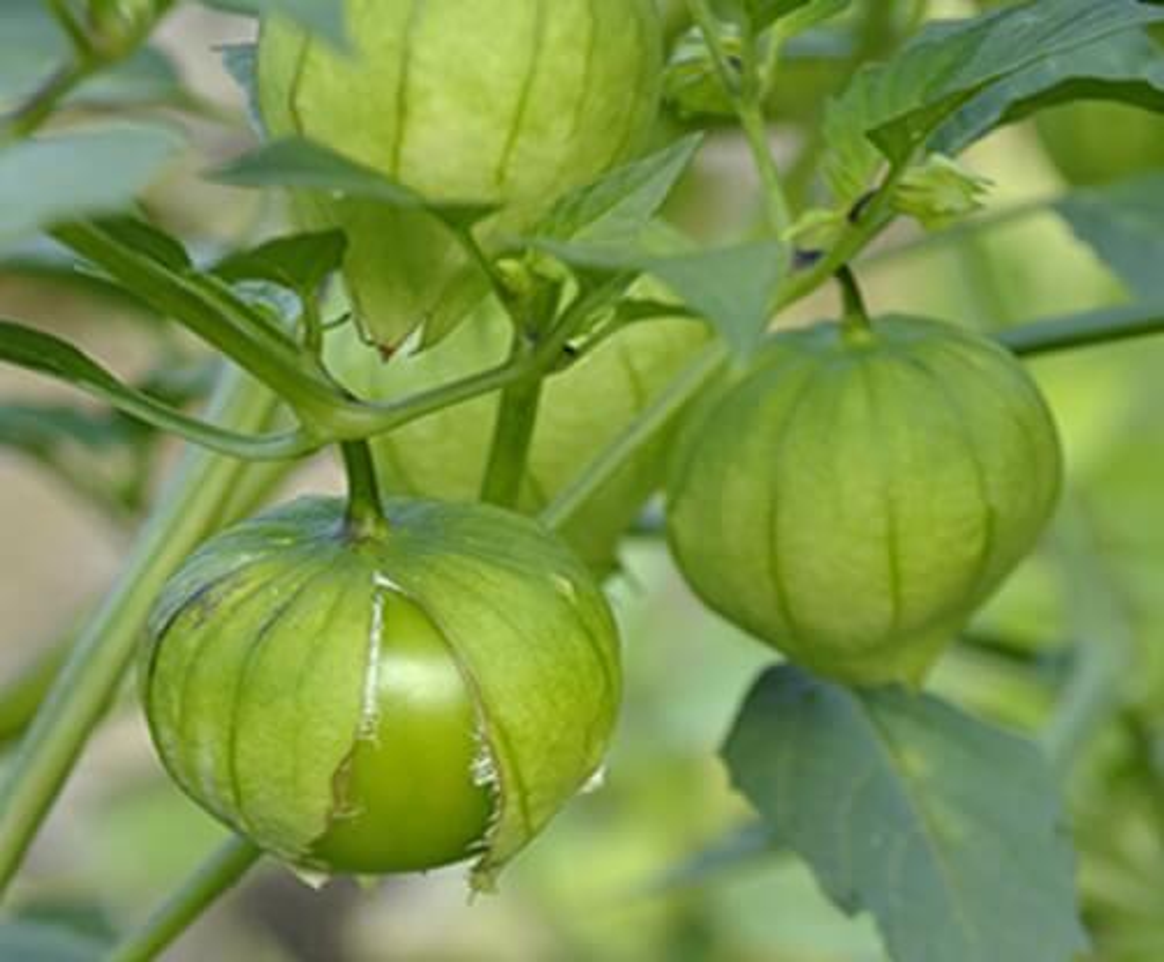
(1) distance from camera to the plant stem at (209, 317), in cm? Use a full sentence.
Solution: In camera coordinates, the plant stem at (209, 317) has a depth of 40.4 cm.
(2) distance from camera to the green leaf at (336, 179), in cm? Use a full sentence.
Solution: In camera coordinates, the green leaf at (336, 179) has a depth of 37.2 cm.
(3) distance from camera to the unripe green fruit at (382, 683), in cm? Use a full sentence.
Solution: In camera coordinates, the unripe green fruit at (382, 683) has a depth of 41.7 cm.
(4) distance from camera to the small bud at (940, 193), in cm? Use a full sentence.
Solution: In camera coordinates, the small bud at (940, 193) has a depth of 45.8 cm.
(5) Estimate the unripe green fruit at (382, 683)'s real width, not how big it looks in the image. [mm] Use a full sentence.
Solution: The real-world width of the unripe green fruit at (382, 683) is close to 50 mm.
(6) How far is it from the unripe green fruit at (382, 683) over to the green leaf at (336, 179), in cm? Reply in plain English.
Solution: Straight-line distance, the unripe green fruit at (382, 683) to the green leaf at (336, 179): 6.7 cm.
